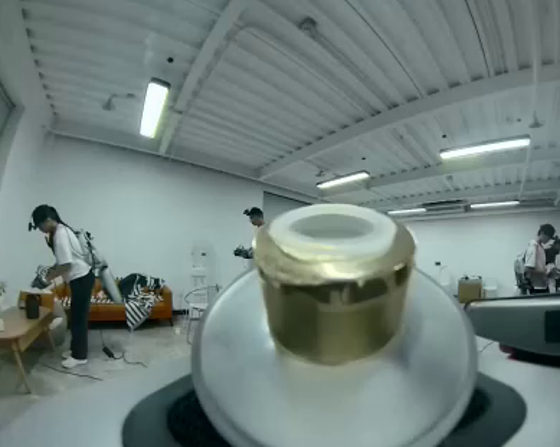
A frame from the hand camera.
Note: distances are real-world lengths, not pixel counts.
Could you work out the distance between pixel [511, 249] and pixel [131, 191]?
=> Approximately 8.1 meters.
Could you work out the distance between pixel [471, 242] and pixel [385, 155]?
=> Approximately 4.0 meters.
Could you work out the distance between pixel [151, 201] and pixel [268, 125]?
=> Approximately 2.1 meters.
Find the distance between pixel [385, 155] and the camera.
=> Approximately 3.2 meters.
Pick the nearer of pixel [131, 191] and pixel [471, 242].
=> Pixel [131, 191].
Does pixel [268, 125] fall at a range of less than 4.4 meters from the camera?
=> Yes.
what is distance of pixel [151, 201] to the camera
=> Approximately 3.3 meters.
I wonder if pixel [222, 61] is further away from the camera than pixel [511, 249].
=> No.
